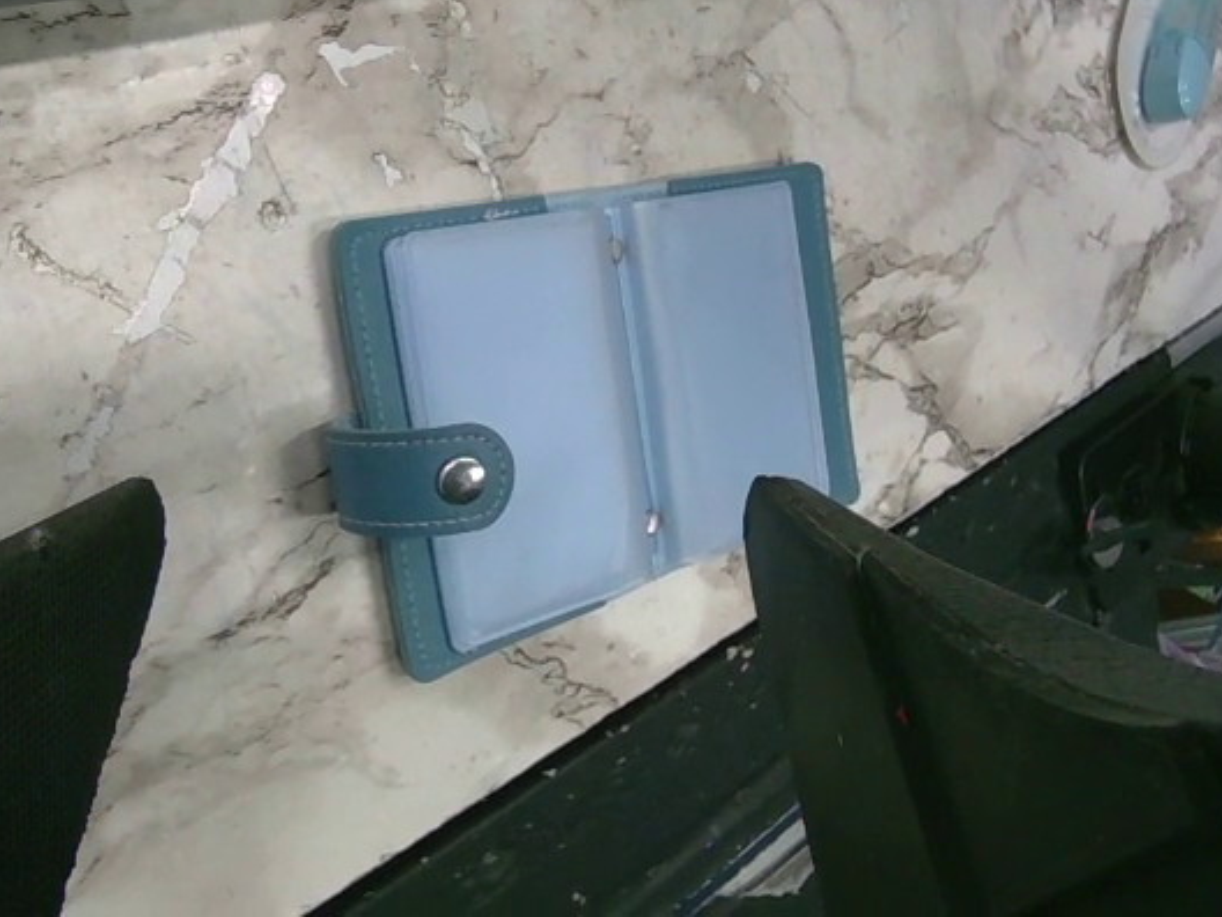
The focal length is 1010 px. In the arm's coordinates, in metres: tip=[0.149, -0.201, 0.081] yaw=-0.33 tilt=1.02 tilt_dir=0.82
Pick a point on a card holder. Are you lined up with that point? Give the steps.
Card holder: at (591, 336)
Where the gripper would land if lowered vertically: (268, 468)
Error right in the picture ≈ 0.077 m
Error up in the picture ≈ 0.029 m
Picture right, in the arm's axes = (cos(yaw), sin(yaw)) = (cos(-0.33), sin(-0.33)) = (0.946, -0.324)
Picture up, in the arm's axes = (-sin(yaw), cos(yaw)) = (0.324, 0.946)
Move = error right · picture right + error up · picture up = 0.077 · (0.946, -0.324) + 0.029 · (0.324, 0.946) = (0.082, 0.002) m
Target = tip + move = (0.149, -0.201) + (0.082, 0.002) = (0.231, -0.199) m
Length of the move = √(0.082² + 0.002²) = 0.082 m
Lined up (within 0.02 m)? 0.082 ≥ 0.02, so no
